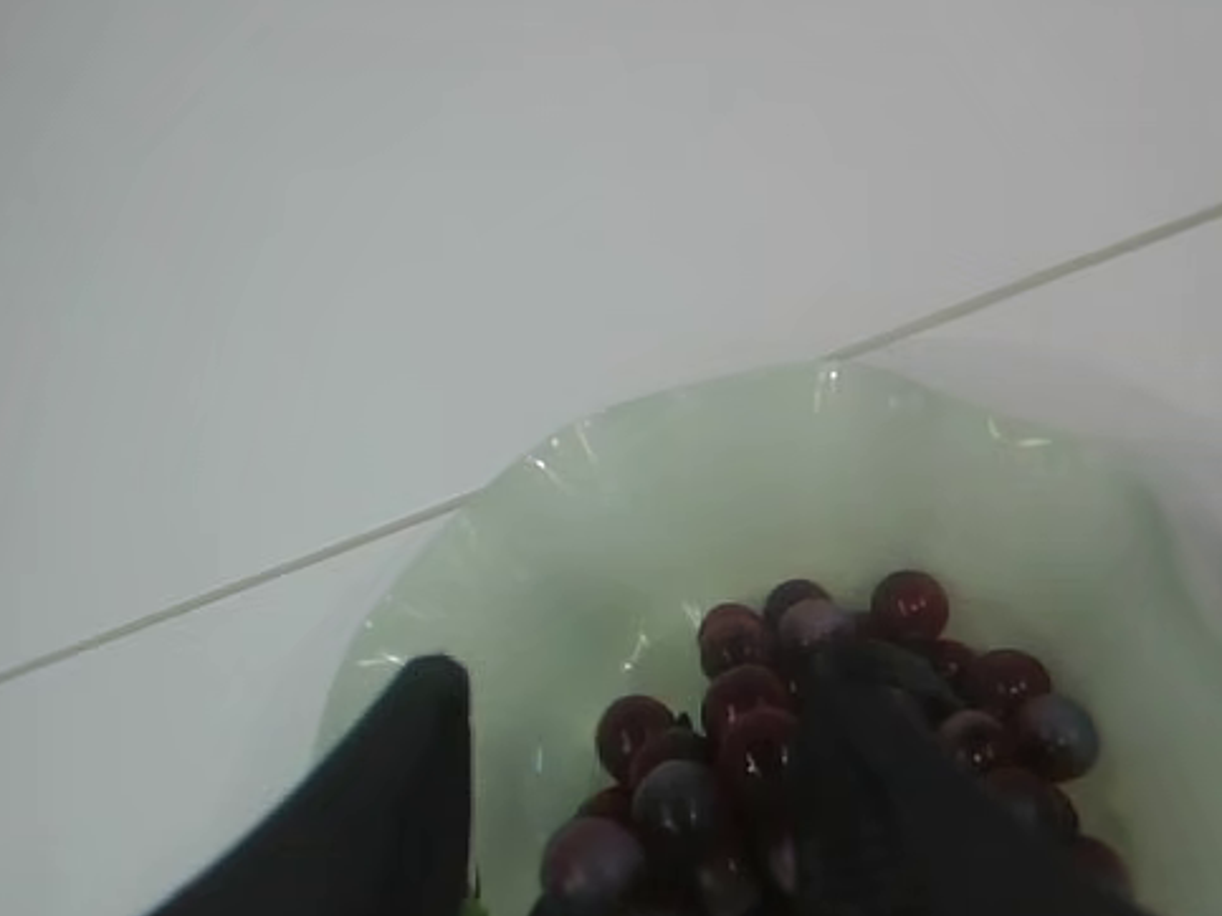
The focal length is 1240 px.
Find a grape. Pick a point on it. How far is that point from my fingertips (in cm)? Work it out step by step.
Where the fingertips would meet: at (631, 739), depth ≈ 12.0 cm
Grape: at (638, 717), depth ≈ 26.5 cm
Ahead = object depth - fingertip depth = 26.5 - 12.0 = 14.5 cm
Right of the fingertips ≈ 0.4 cm
Down from the fingertips ≈ 3.3 cm
Straight-line distance = √(ahead² + right² + down²) = √(14.5² + 0.4² + 3.3²) = 14.9 cm
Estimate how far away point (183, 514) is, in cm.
44.8
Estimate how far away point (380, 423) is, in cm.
43.8
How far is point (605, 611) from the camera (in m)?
0.344
